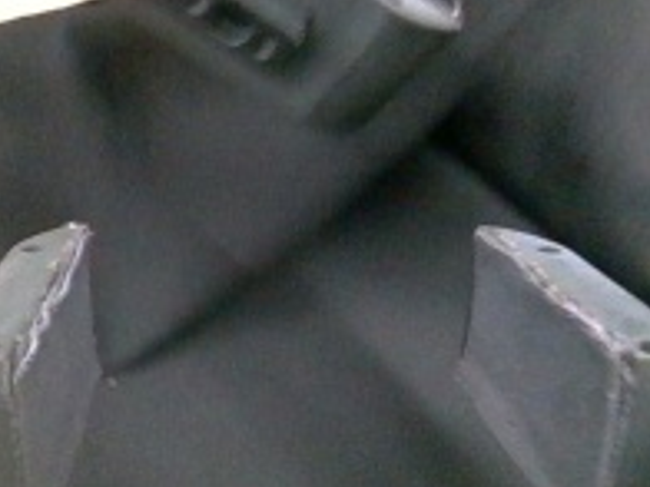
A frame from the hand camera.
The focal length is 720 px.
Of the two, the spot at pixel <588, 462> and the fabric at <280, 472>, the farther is the fabric at <280, 472>.
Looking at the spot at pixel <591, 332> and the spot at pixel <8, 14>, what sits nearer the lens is the spot at pixel <591, 332>.
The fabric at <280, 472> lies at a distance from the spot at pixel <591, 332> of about 92 mm.
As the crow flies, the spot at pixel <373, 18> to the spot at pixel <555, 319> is 45 mm.
